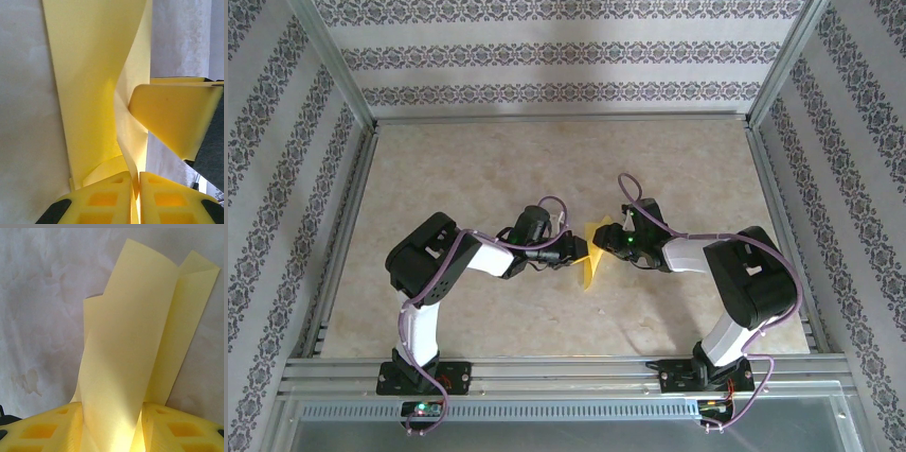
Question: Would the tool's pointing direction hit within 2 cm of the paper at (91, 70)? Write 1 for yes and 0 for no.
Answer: 0

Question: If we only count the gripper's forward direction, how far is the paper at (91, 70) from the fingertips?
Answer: 3.1 cm

